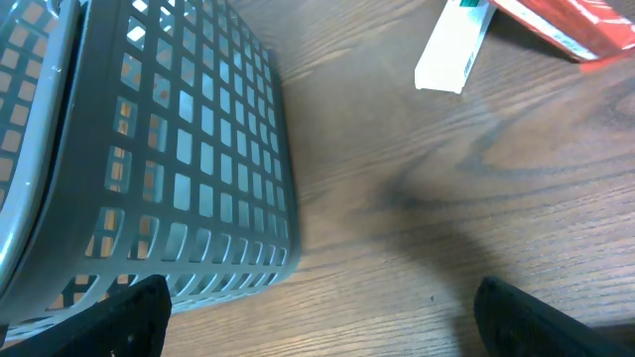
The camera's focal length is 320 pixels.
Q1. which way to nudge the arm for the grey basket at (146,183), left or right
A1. Left, that's it.

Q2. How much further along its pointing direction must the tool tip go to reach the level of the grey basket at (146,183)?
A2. 3.7 inches more.

